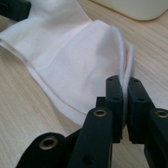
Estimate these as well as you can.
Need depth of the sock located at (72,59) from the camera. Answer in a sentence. It's 0.153 m away.
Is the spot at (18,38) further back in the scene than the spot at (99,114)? yes
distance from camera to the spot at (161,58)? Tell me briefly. 0.138 m or so.
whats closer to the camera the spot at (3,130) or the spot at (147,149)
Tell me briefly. The spot at (147,149), it seems.
